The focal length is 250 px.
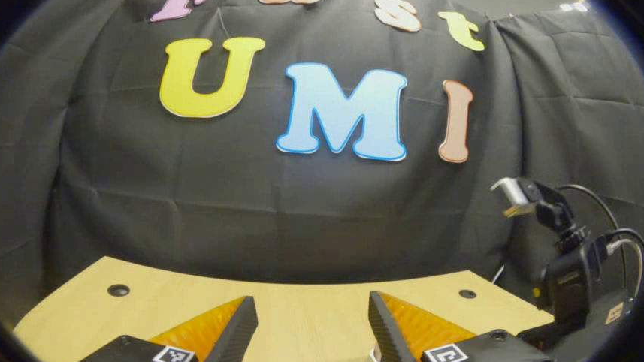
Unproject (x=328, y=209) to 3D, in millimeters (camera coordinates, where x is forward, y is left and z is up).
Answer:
(781, -22, -105)

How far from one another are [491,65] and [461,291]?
1.160 m

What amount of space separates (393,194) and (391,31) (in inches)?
30.09

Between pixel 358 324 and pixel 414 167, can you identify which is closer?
pixel 358 324

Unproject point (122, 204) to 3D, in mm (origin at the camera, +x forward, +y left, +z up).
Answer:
(631, 708, -88)

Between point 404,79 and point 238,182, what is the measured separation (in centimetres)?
73.0

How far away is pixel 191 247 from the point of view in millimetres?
694

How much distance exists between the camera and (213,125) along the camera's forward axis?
697 mm

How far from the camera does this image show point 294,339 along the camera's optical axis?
1.228 ft

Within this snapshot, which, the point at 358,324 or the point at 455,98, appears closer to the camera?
the point at 358,324

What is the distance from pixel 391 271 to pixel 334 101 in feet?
2.437

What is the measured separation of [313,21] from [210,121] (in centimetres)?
58.8

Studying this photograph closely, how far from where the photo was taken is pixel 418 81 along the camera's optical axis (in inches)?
31.92

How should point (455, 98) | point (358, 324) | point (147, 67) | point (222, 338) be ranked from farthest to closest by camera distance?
point (455, 98), point (147, 67), point (358, 324), point (222, 338)

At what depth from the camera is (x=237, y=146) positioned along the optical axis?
71.9 cm

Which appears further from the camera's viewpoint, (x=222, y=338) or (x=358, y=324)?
(x=358, y=324)

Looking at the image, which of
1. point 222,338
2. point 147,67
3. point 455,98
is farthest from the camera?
point 455,98

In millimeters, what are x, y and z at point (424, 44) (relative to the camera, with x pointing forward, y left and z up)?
(812, -448, 672)

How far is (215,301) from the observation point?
0.461 m

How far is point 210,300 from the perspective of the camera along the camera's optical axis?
1.513 ft

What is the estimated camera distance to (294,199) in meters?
0.760

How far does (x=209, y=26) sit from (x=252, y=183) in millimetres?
713

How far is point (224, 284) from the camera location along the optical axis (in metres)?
0.552
